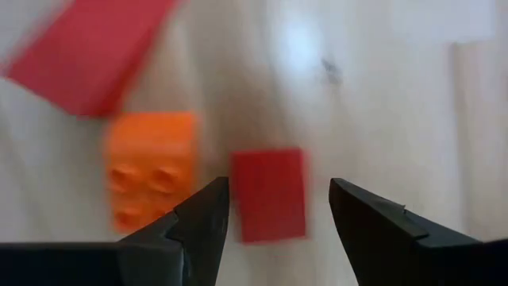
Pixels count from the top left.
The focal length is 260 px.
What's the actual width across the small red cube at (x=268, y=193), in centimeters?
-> 3.0 cm
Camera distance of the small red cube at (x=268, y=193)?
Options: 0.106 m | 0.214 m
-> 0.106 m
